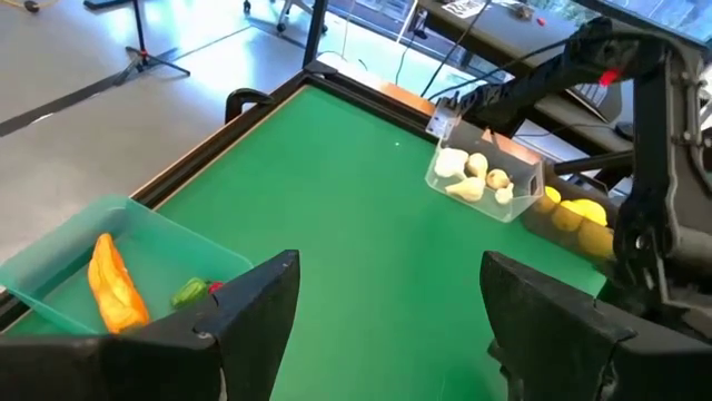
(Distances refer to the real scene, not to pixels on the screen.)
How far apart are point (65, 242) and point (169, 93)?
1.75 metres

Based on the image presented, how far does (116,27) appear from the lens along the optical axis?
2.10 metres

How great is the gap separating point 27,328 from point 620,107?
1.32 m

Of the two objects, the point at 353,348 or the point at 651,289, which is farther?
the point at 353,348

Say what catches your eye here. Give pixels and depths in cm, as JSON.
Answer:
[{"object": "orange carrot", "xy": [115, 286], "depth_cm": 35.8}]

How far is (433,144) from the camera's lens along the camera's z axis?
75.2 centimetres

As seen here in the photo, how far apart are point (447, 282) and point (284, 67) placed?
216.6cm

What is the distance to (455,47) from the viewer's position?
0.99 metres

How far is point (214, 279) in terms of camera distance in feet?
1.35

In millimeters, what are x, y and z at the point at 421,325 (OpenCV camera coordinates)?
(79, 156, 463)

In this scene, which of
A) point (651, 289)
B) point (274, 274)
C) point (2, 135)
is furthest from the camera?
point (2, 135)

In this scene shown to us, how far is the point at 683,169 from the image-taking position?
31.5 cm

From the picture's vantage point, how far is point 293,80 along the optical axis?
2.422 ft

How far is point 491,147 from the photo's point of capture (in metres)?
0.69

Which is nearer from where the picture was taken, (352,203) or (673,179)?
(673,179)

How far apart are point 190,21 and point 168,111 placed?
3.404ft

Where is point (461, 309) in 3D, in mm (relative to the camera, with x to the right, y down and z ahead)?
(140, 144, 496)

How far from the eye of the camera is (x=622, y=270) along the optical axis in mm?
343
